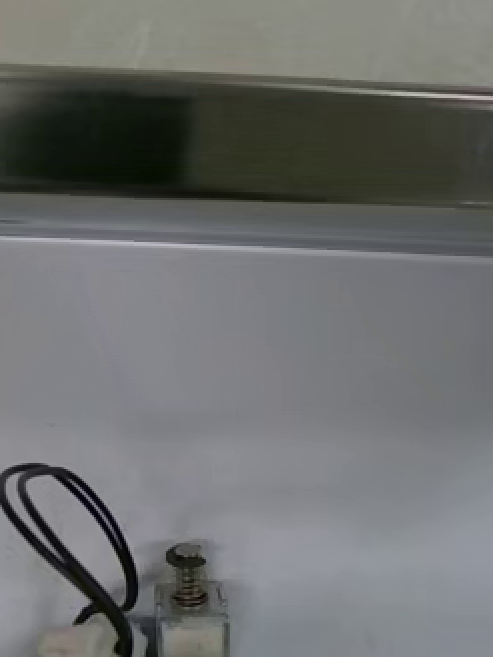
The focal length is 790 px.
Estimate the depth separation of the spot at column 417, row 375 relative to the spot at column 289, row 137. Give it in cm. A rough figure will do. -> ~4 cm
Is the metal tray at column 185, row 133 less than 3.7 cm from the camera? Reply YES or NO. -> NO
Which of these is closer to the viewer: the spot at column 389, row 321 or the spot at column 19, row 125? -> the spot at column 19, row 125
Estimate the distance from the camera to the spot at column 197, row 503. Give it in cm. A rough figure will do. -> ~12 cm
